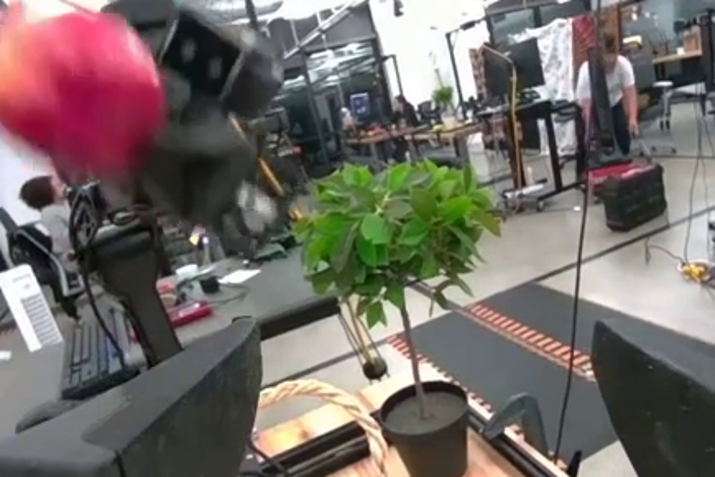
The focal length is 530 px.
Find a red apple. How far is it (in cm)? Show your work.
Position in the image: (66, 73)
Edges: (32, 146), (117, 17)
Apparent span = sqrt((117 - 32)**2 + (146 - 17)**2) = 154 px
Real span ~ 6.4 cm
Distance = focal length * real span / apparent span = 530 * 6.4 / 154 = 22.0 cm
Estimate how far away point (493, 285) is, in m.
3.564
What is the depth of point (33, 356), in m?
1.343
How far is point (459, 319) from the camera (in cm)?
315.4
